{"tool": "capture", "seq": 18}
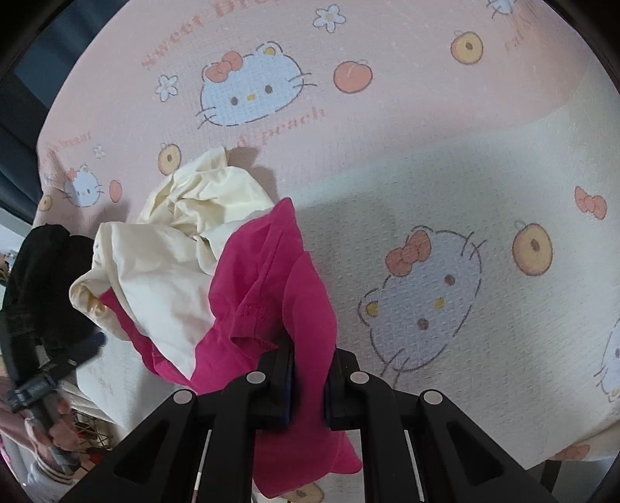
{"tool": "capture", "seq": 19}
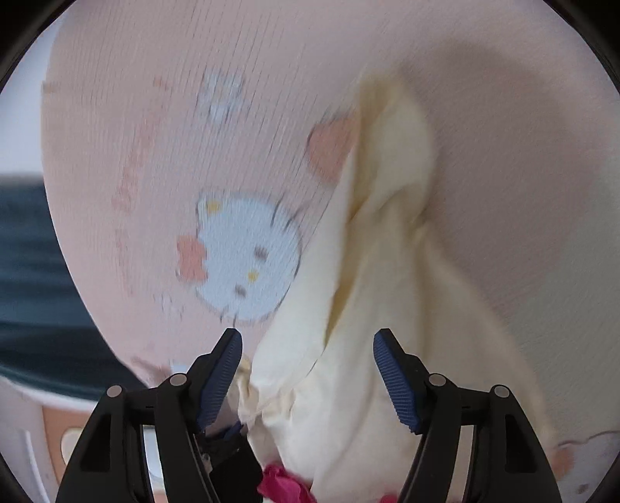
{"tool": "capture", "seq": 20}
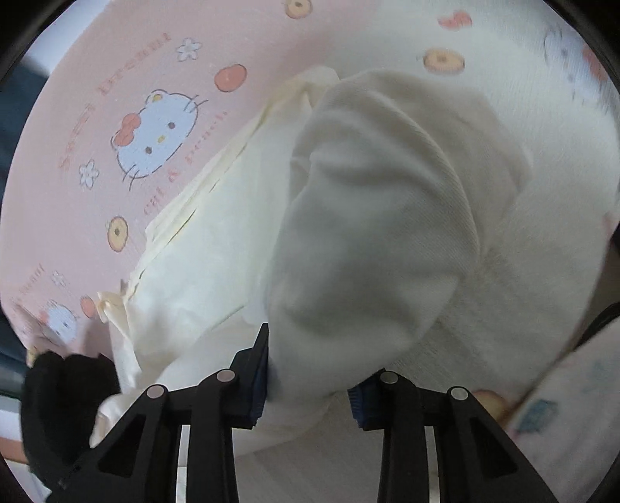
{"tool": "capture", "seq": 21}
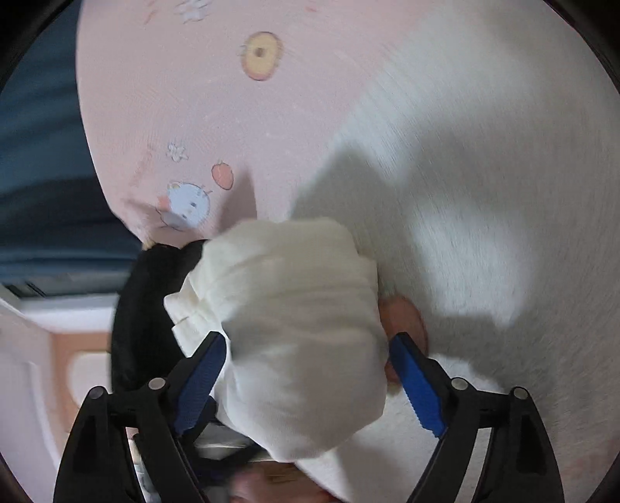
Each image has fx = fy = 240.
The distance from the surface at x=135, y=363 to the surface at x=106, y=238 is 49.8 centimetres.
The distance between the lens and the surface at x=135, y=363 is 23.9 centimetres.
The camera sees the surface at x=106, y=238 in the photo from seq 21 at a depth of 50.8 centimetres.
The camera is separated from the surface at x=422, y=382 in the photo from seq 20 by 14.7 centimetres.
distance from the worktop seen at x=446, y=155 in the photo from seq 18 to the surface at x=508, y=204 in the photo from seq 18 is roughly 8.7 centimetres
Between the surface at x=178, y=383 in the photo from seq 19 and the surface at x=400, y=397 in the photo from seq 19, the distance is 8.1 centimetres.
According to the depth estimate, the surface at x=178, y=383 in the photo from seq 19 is 6.6 centimetres from the camera.
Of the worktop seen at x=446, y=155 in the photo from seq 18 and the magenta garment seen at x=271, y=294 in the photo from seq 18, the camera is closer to the magenta garment.
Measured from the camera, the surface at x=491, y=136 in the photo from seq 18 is 19.1 centimetres away.
